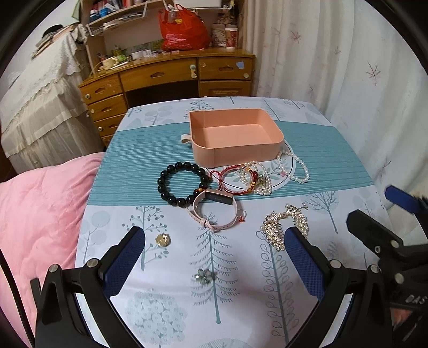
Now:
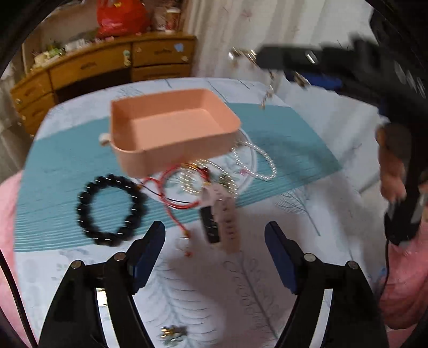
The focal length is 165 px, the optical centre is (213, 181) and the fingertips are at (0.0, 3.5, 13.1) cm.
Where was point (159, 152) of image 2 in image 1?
[225, 150]
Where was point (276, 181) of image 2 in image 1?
[308, 184]
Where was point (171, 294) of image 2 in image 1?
[213, 245]
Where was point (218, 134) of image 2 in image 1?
[267, 144]
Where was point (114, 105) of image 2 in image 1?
[191, 115]
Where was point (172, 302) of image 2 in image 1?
[212, 251]
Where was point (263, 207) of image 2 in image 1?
[294, 201]
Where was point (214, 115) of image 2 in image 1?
[266, 129]
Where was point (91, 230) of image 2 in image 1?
[168, 195]
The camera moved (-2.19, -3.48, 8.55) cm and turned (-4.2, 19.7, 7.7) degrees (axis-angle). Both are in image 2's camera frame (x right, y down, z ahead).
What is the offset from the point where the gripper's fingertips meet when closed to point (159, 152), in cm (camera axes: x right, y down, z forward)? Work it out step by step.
In image 1: (225, 150)
Lens distortion: too large to triangulate
Estimated depth ≈ 17.1 cm
Right of the camera ≈ -5.8 cm
Down from the camera ≈ -3.2 cm
Offset = (right, down, depth) - fingertips = (-5.8, -3.2, 17.1) - (0.0, 3.5, 13.1) = (-5.8, -6.7, 4.0) cm
Between the fingers? no
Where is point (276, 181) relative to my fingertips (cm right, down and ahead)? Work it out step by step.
In image 1: (308, 184)
Lens distortion: too large to triangulate
Estimated depth ≈ 24.5 cm
Right of the camera ≈ 10.0 cm
Down from the camera ≈ -0.1 cm
Offset = (right, down, depth) - fingertips = (10.0, -0.1, 24.5) - (0.0, 3.5, 13.1) = (10.0, -3.6, 11.4) cm
Between the fingers? no
